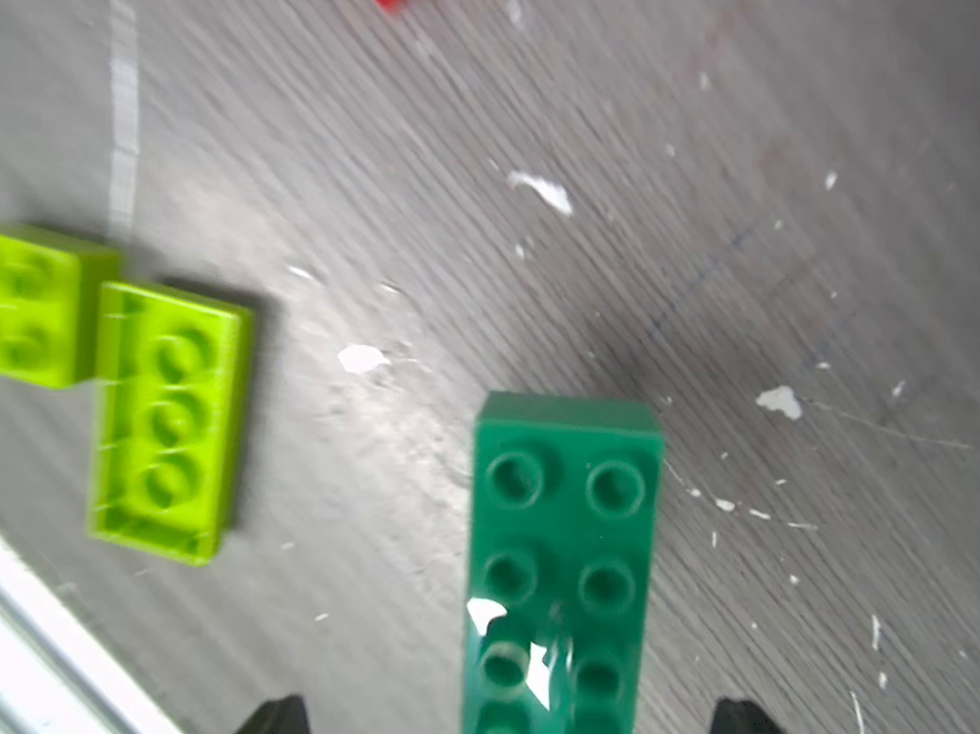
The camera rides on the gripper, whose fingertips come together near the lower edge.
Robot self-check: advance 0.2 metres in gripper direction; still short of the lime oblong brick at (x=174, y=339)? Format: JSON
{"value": false}
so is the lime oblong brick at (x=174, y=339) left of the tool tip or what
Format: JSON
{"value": true}
